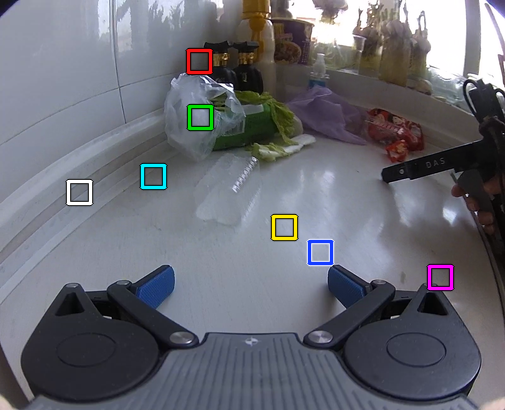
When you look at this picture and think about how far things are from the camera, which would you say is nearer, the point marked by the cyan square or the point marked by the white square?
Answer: The point marked by the white square
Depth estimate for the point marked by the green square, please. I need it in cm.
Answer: Approx. 20.8 centimetres
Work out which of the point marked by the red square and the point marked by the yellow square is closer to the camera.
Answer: The point marked by the yellow square
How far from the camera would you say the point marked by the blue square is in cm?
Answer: Approx. 15.0 centimetres
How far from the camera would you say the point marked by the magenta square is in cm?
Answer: Approx. 12.3 centimetres
